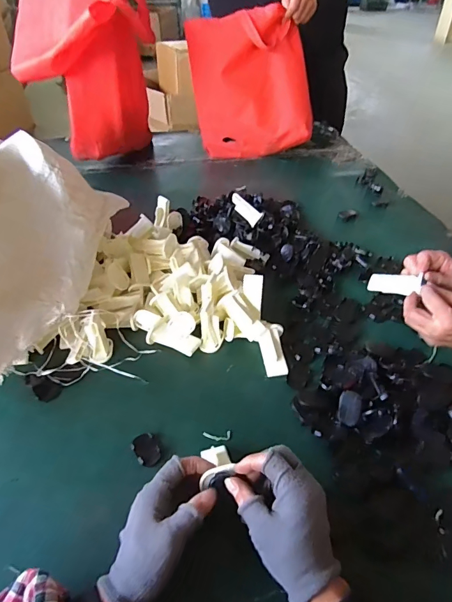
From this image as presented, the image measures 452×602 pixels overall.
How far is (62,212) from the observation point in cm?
57.7

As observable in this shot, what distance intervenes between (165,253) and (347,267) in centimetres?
33.8

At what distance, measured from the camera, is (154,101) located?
2.436 m

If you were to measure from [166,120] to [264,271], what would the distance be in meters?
2.053

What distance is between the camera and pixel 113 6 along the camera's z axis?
85.5 cm

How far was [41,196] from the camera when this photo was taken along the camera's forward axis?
1.898 feet

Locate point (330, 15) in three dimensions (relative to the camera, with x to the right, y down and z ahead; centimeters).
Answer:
(34.5, -94.3, 129.1)

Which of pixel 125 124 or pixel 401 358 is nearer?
pixel 401 358

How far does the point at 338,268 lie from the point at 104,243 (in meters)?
0.433

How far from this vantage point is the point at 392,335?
0.615 meters

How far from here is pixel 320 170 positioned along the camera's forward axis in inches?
43.80

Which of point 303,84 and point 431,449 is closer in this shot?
point 431,449

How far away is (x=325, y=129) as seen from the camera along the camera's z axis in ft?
4.379

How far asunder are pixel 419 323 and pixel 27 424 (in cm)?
54.6

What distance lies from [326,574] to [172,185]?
98.9 cm

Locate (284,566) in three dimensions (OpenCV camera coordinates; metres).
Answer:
(0.051, 0.234, 0.341)

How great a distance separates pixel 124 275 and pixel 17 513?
37.0cm

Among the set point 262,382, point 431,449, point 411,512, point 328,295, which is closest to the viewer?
point 411,512

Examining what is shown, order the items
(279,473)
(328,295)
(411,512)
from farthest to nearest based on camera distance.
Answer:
(328,295)
(411,512)
(279,473)

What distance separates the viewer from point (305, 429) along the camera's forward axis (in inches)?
19.58

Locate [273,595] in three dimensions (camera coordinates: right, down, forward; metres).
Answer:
(0.045, 0.277, 0.365)

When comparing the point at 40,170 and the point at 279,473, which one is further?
the point at 40,170

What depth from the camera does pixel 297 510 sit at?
13.63 inches
